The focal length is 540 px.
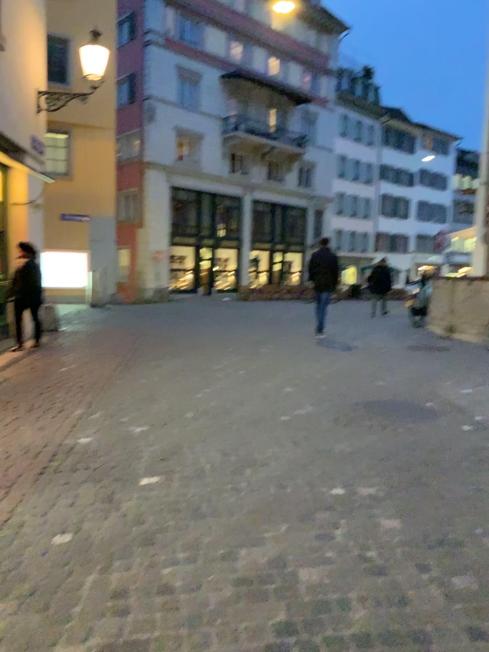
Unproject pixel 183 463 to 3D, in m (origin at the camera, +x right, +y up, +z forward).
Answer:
(-0.40, -0.96, 3.57)

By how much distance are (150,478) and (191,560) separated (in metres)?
1.00

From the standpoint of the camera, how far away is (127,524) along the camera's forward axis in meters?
2.75

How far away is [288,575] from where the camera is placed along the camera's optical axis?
89.2 inches

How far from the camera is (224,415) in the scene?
4691mm

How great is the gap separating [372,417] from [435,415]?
0.67m

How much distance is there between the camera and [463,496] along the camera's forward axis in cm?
314

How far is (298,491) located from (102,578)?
4.12ft

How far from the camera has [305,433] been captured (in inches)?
167

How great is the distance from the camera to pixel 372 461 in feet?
12.1

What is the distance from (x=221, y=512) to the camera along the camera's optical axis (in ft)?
9.43

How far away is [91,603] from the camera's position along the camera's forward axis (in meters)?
2.11

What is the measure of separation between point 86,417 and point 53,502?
1.58 metres

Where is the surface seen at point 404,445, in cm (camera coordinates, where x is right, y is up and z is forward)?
(121, -95, 405)

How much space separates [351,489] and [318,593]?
1.11 metres

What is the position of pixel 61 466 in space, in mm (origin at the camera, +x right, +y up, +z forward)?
(-1204, -972, 3561)

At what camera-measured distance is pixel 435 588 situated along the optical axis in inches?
86.6
